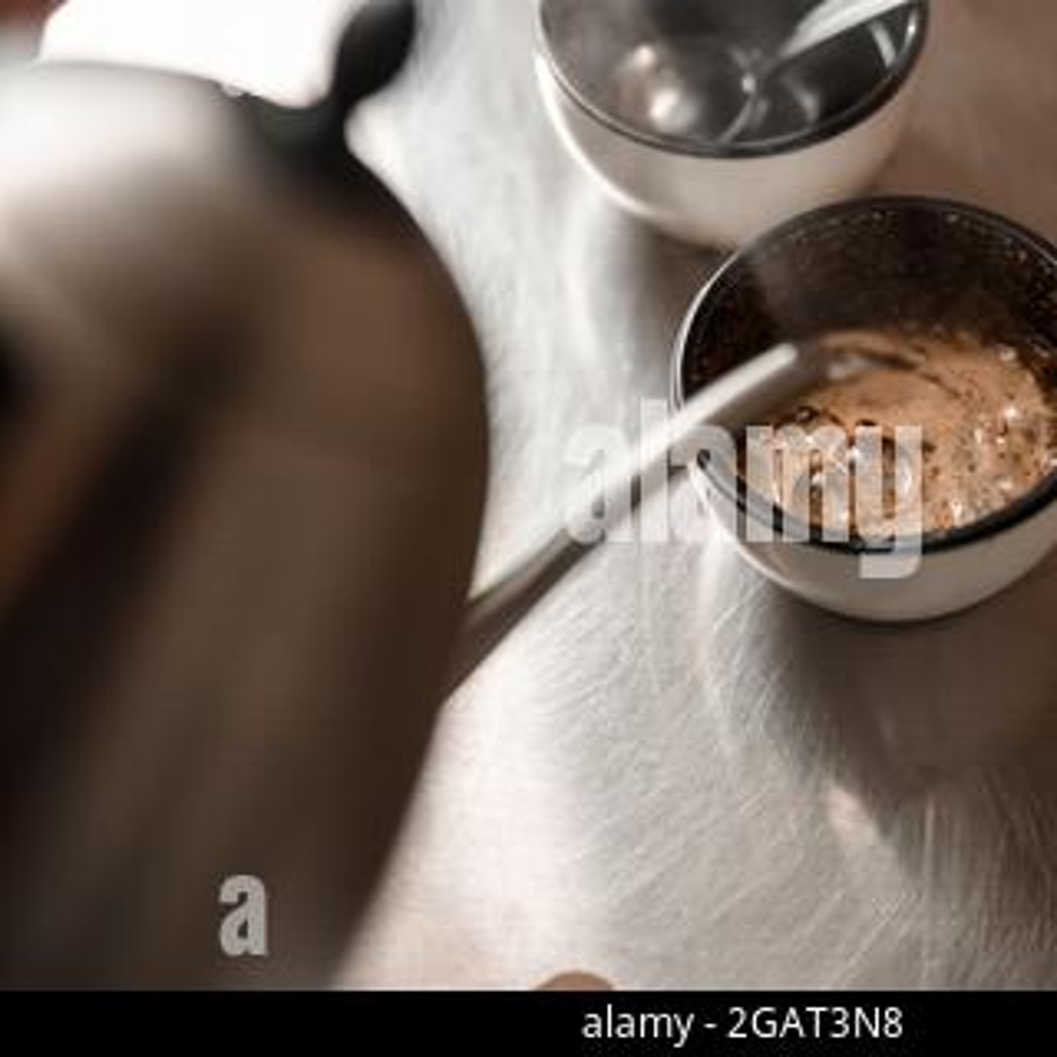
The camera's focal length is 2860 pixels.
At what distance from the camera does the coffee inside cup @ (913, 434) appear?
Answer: 627 millimeters or so.
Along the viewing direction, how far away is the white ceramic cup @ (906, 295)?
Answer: It's 636 millimeters away.
